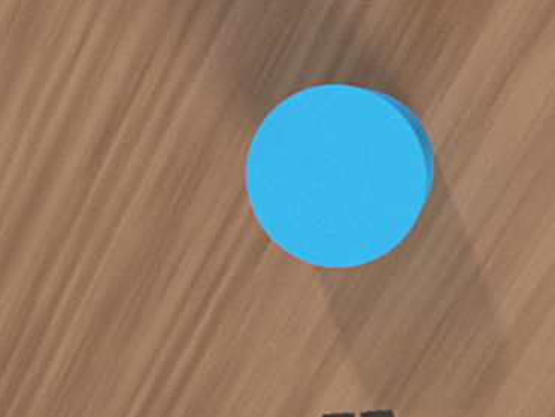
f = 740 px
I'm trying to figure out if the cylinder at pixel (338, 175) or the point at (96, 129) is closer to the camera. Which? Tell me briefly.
The cylinder at pixel (338, 175) is closest.

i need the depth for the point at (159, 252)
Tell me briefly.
About 228 mm from the camera.

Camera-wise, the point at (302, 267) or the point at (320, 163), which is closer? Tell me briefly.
The point at (320, 163), by the look of it.

